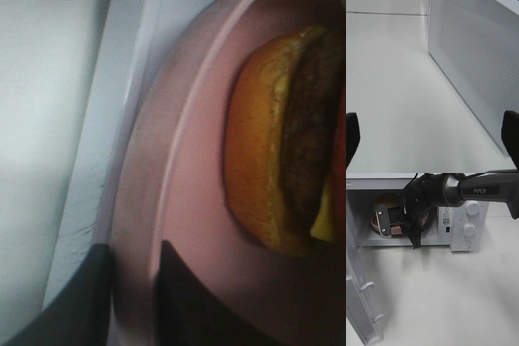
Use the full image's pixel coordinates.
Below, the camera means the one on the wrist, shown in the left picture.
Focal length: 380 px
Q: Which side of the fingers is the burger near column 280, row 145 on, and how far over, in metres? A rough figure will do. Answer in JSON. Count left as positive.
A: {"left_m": -0.06}
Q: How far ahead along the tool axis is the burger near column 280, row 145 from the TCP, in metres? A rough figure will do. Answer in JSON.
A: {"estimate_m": 0.03}
